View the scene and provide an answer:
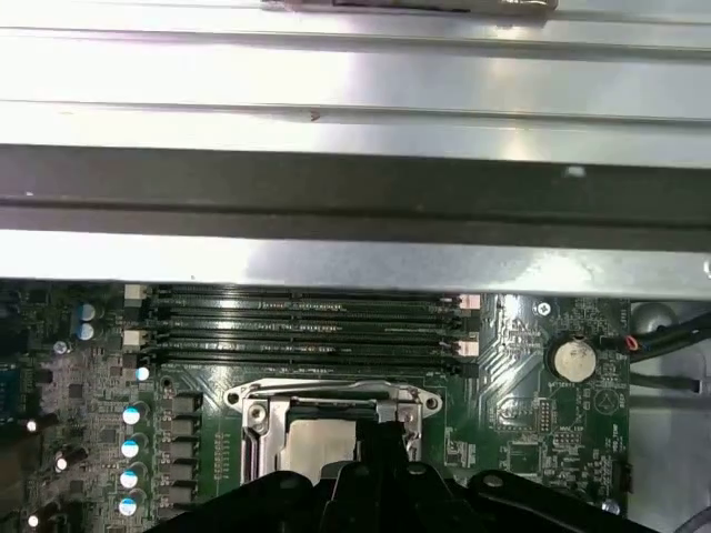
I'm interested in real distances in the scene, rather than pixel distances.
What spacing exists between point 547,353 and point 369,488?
0.458ft

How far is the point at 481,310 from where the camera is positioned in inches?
8.25

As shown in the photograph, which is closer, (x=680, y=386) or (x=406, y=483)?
(x=406, y=483)

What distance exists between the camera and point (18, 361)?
206 millimetres

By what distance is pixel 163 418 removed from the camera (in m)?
0.206

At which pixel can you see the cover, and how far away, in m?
[317, 444], 0.199 m

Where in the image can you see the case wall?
[357,190]

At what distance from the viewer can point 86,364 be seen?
20.6cm

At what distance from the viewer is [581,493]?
0.209 meters

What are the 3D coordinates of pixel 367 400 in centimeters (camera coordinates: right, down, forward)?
(0.7, 6.0, 20.4)

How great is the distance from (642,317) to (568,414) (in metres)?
0.067

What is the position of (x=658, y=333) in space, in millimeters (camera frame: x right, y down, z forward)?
(155, 32, 221)

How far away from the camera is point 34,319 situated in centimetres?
20.7

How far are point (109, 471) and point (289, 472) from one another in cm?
14.1

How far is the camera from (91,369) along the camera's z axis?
0.206 metres

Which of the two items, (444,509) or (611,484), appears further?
(611,484)

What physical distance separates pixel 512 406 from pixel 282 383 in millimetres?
110

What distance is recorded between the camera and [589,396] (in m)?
0.210
